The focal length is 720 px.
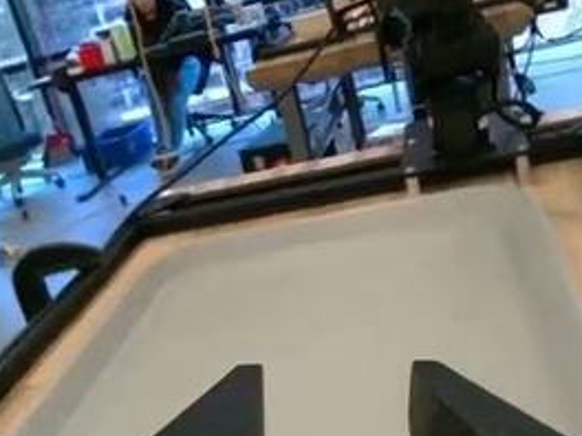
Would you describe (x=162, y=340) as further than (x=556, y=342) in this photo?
Yes

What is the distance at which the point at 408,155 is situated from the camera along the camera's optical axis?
77.6cm

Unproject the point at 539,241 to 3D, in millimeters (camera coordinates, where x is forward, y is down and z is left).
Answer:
(541, 18, -187)

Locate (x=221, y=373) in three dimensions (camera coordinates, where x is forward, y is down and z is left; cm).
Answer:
(48.3, 10.7, 4.8)

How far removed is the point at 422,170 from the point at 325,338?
28.1cm

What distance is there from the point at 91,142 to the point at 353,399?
15.183ft

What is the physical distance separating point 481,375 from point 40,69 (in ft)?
16.679

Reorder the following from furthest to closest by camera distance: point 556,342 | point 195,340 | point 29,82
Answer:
point 29,82 → point 195,340 → point 556,342

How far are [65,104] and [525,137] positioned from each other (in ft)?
14.979

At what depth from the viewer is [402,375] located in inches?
16.76

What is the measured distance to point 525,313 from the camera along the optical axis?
45.6 centimetres

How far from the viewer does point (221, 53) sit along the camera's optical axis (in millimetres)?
4336

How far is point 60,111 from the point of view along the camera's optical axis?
16.046 ft

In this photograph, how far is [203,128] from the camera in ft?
15.034

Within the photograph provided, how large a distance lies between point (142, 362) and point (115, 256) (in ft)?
0.809

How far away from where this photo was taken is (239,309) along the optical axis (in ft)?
1.878

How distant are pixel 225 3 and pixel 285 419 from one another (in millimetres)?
4327

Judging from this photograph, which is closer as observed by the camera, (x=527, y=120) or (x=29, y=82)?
(x=527, y=120)

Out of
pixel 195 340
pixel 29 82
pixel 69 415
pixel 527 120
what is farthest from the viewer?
pixel 29 82

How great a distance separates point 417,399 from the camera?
99mm

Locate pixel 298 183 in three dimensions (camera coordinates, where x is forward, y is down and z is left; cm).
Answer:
(82.5, -3.8, -0.8)

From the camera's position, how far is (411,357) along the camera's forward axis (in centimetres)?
44.2

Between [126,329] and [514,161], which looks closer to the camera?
[126,329]
